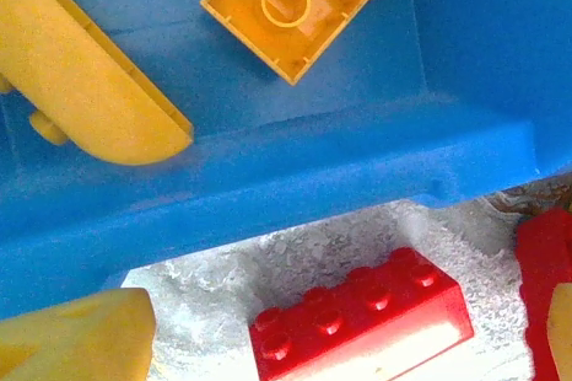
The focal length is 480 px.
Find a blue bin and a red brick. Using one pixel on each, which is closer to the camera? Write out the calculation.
Blue bin: at (349, 168), depth ≈ 10.5 cm
Red brick: at (361, 328), depth ≈ 13.8 cm
Depths: 10.5 < 13.8
Answer: blue bin
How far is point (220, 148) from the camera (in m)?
0.131
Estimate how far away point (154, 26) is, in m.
0.138
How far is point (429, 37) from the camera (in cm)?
15.6
